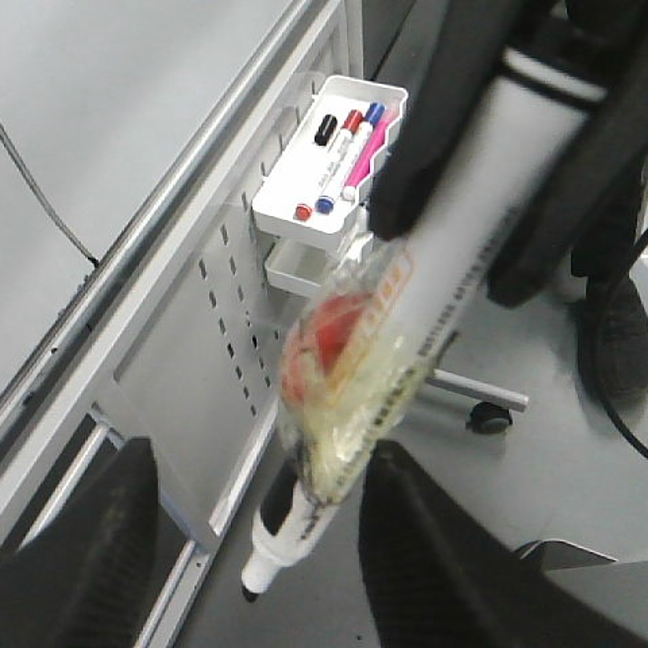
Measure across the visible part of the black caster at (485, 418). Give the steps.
Real size ≈ 7.2 cm
Edges: (469, 418), (510, 418)
Size in the image = 510 - 469 = 41 px
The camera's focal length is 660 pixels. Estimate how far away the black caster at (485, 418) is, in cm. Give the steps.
Distance from the camera = focal length * real size / size in the image = 660 * 7.2 / 41 = 115.9 cm
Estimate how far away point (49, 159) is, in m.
0.33
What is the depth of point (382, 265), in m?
0.11
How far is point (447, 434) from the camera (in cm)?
123.1
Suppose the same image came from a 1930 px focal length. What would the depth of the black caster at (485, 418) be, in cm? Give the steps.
Distance from the camera = focal length * real size / size in the image = 1930 * 7.2 / 41 = 338.9 cm
